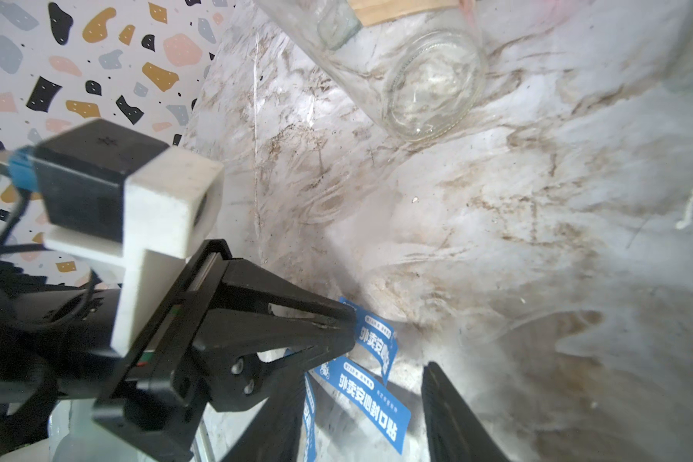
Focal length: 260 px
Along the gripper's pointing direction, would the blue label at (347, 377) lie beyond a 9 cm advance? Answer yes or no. No
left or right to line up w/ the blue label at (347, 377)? Left
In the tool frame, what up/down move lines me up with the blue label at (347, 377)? 6.2 cm down
